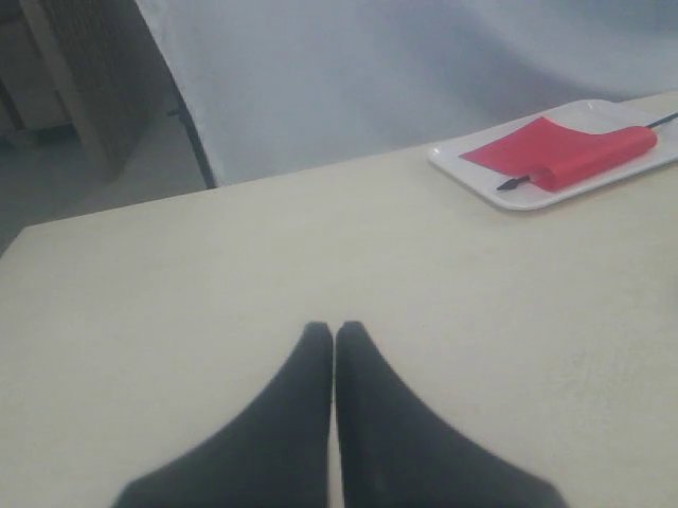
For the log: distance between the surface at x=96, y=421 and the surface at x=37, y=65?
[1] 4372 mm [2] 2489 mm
2
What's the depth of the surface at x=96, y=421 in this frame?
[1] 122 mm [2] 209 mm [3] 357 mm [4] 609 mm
3
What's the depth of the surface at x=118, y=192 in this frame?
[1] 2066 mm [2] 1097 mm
1
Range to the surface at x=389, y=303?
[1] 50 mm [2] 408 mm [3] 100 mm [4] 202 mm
2
